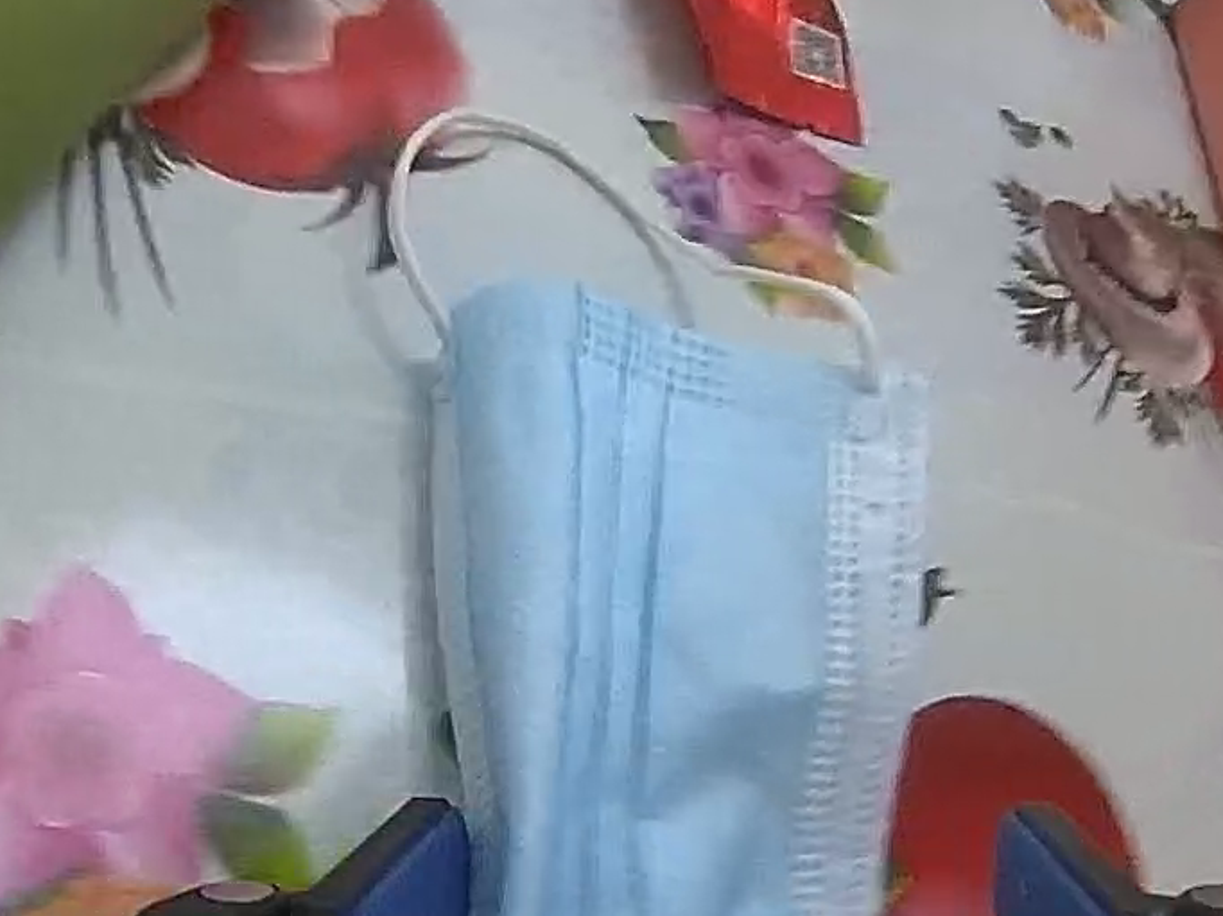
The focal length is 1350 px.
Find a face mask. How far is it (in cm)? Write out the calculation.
Location: (673, 529)
Edges: (447, 671), (904, 676)
Apparent size = √((904 - 447)² + (676 - 671)²) = 457 px
True size ≈ 6.2 cm
Distance from the camera = focal length · true size / apparent size = 1350 · 6.2 / 457 = 18.3 cm
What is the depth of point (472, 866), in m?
0.15
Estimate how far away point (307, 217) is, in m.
0.20
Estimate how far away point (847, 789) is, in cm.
18.1
